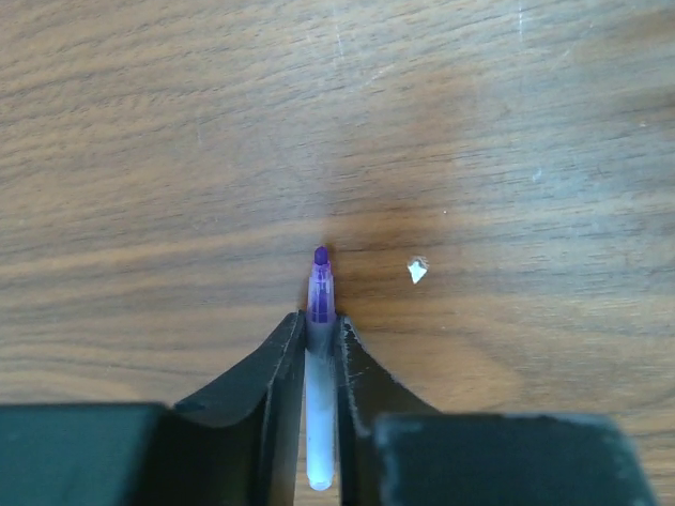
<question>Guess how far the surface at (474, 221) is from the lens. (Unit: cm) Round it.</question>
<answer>13 cm from the camera.</answer>
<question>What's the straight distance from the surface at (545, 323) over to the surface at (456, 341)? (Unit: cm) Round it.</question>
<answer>approx 3 cm</answer>
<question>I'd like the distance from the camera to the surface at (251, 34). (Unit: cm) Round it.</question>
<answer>Roughly 12 cm.</answer>
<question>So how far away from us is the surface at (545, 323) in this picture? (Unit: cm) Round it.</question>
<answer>It's roughly 13 cm from the lens.</answer>
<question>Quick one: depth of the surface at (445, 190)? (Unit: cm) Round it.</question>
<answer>Estimated at 13 cm.</answer>
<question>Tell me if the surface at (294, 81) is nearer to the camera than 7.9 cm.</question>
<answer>No</answer>
